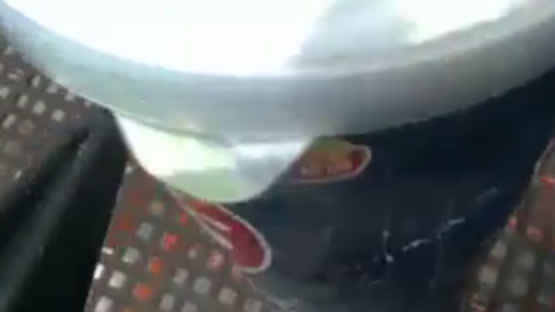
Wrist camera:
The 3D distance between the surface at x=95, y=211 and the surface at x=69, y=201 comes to 1.1 centimeters.
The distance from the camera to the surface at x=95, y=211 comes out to 10.9 centimeters.
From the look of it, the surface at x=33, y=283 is 8.7 centimeters from the camera.
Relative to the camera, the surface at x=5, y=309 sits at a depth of 8.1 centimeters.
